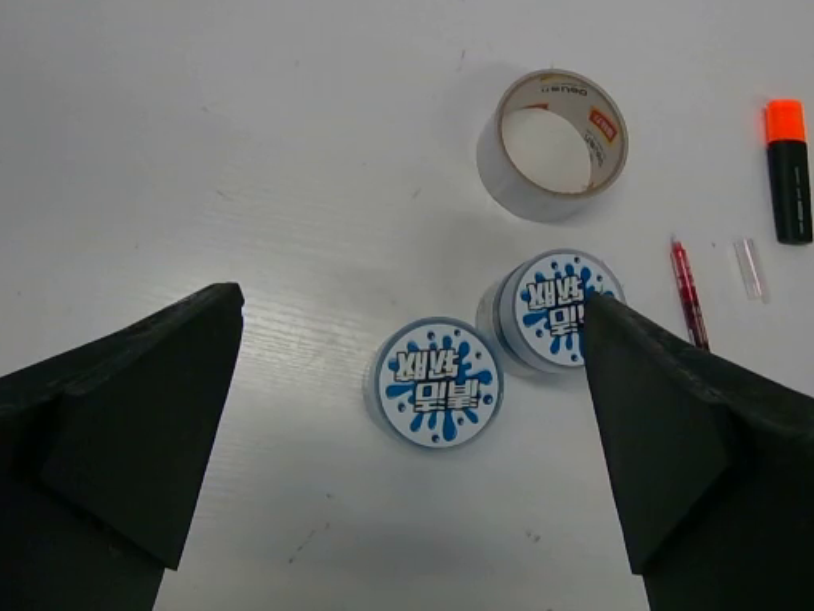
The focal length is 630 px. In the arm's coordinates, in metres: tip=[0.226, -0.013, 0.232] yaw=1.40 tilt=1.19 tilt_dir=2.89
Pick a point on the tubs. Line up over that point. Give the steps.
Tubs: at (437, 386)
Spot straight below the gripper: (348, 375)
Offset right in the picture ~ 0.038 m
Offset up in the picture ~ -0.009 m
Picture right, in the arm's axes = (cos(yaw), sin(yaw)) = (cos(1.40), sin(1.40)) = (0.170, 0.985)
Picture up, in the arm's axes = (-sin(yaw), cos(yaw)) = (-0.985, 0.170)
Move = offset right * picture right + offset up * picture up = 0.038 * (0.170, 0.985) + (-0.009) * (-0.985, 0.170) = (0.015, 0.036) m
New position = tip + move = (0.226, -0.013) + (0.015, 0.036) = (0.241, 0.023) m
Length of the move = sqrt(0.015**2 + 0.036**2) = 0.039 m
Lined up before moving (within 0.02 m)? 0.039 >= 0.02, so no
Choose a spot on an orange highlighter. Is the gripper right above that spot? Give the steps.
Orange highlighter: at (786, 171)
Spot straight below the gripper: (348, 375)
Offset right in the picture ~ 0.294 m
Offset up in the picture ~ 0.143 m
Picture right, in the arm's axes = (cos(yaw), sin(yaw)) = (cos(1.40), sin(1.40)) = (0.170, 0.985)
Picture up, in the arm's axes = (-sin(yaw), cos(yaw)) = (-0.985, 0.170)
Move = offset right * picture right + offset up * picture up = 0.294 * (0.170, 0.985) + 0.143 * (-0.985, 0.170) = (-0.091, 0.314) m
New position = tip + move = (0.226, -0.013) + (-0.091, 0.314) = (0.135, 0.301) m
Length of the move = sqrt((-0.091)**2 + 0.314**2) = 0.327 m
Lined up (within 0.02 m)? 0.327 >= 0.02, so no
